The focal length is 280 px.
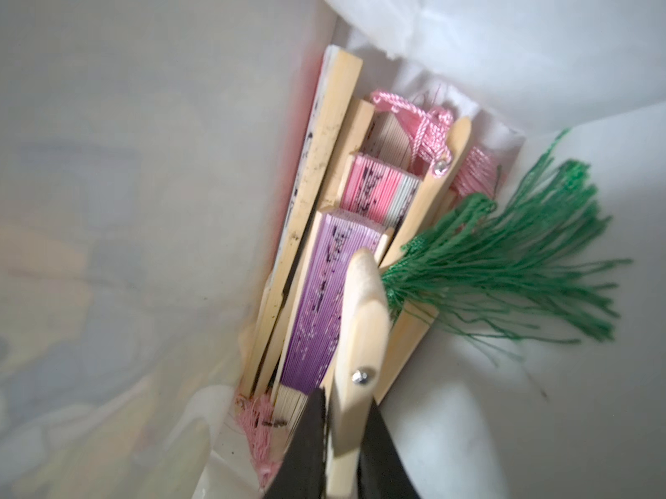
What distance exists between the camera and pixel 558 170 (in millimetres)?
87

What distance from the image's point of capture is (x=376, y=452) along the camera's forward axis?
6.6 centimetres

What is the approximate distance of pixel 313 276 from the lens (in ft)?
0.389

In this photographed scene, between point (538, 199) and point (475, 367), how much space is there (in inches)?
2.61

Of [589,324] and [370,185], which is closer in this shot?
[589,324]

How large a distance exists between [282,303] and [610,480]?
124 millimetres

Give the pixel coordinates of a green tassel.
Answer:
(517, 267)

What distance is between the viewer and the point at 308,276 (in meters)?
0.119

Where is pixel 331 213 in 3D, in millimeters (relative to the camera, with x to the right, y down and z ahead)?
(0, -13, 109)

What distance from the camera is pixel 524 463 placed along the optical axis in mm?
91

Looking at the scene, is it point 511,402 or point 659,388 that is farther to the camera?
point 511,402

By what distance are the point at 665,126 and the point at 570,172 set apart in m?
0.023

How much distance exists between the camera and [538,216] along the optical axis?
9.3 centimetres

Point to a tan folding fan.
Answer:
(363,311)

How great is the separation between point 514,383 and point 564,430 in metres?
0.018

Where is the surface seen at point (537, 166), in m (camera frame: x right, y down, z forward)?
(0.072, -0.027, 0.094)

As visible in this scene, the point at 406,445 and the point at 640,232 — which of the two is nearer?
the point at 640,232

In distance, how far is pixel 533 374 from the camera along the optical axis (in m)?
0.092

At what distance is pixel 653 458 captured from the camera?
0.211ft
